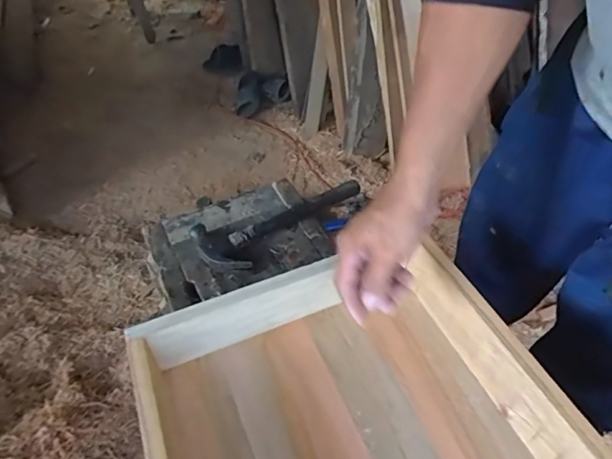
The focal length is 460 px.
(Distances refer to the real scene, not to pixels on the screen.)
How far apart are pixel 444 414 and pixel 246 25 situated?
1672 mm

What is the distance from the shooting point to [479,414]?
0.505m

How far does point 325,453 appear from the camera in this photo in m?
0.476

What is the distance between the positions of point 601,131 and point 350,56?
3.439ft

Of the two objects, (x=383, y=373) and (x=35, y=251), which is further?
(x=35, y=251)

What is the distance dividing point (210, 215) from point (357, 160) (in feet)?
2.795

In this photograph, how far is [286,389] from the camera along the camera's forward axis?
20.91 inches

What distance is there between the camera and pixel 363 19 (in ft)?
4.442

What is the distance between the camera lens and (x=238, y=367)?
1.818 feet

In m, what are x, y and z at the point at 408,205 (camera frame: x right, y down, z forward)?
(0.091, -0.022, 0.407)

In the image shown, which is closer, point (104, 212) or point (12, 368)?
point (12, 368)

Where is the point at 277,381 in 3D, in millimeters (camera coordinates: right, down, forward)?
(-33, 177, 539)

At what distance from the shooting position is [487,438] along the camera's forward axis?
488mm

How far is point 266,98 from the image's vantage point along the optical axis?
1.786 m

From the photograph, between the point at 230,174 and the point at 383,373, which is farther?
the point at 230,174

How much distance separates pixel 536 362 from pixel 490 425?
0.326 ft

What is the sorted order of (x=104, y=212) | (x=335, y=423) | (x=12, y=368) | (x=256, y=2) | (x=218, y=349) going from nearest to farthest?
(x=335, y=423) < (x=218, y=349) < (x=12, y=368) < (x=104, y=212) < (x=256, y=2)

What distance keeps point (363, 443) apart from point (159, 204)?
3.774 feet

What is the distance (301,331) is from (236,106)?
1.408m

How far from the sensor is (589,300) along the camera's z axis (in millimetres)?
516

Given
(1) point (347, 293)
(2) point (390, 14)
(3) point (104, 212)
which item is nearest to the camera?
(1) point (347, 293)

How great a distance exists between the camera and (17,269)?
1.236 metres

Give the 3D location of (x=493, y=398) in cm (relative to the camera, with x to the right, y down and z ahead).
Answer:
(20.6, 18.6, 50.4)
